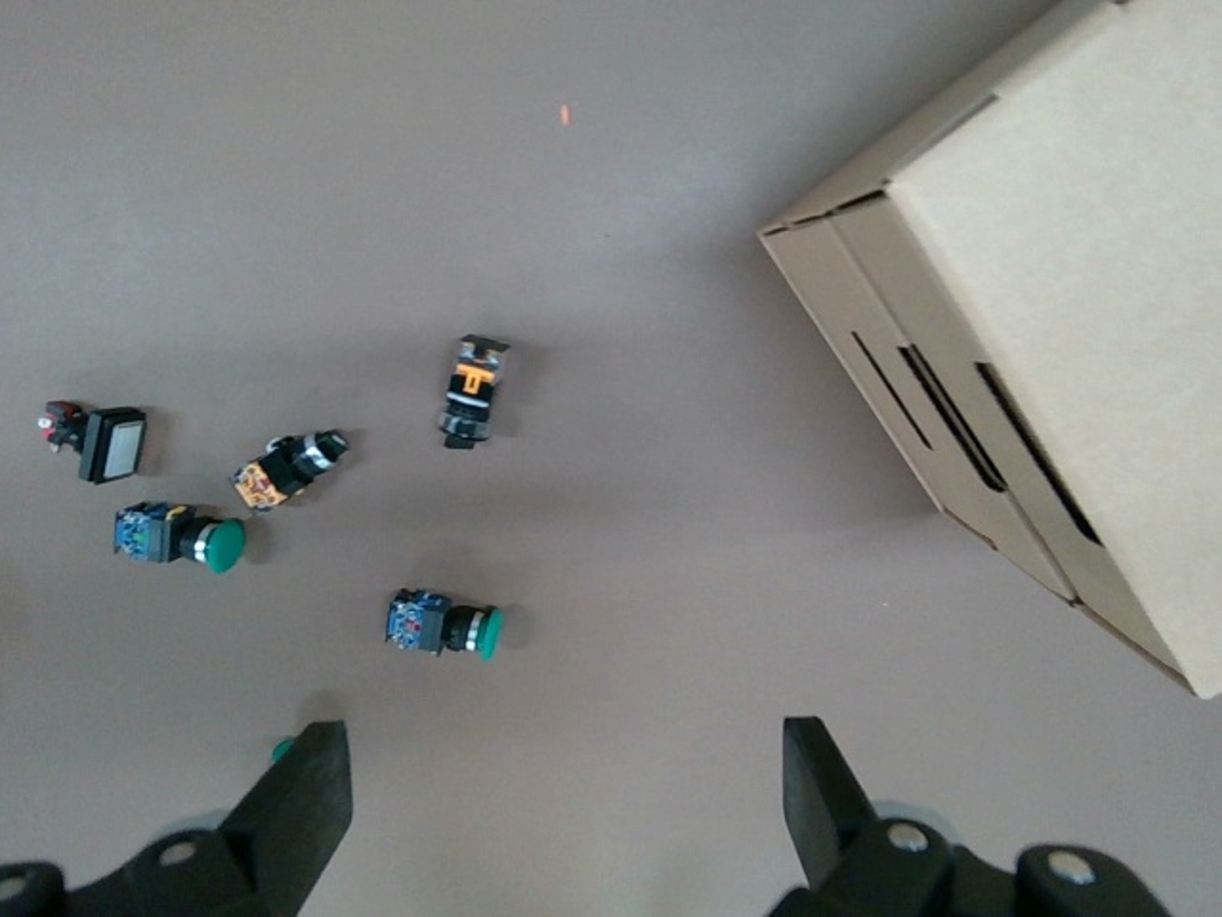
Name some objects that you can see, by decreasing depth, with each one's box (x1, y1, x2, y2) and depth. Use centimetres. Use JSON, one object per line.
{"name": "small black robot", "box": [231, 430, 349, 512], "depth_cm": 50.7}
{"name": "small black robot", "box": [38, 401, 147, 483], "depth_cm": 49.8}
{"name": "small black robot", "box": [439, 334, 508, 449], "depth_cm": 48.2}
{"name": "white cardboard box", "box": [760, 0, 1222, 697], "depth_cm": 25.4}

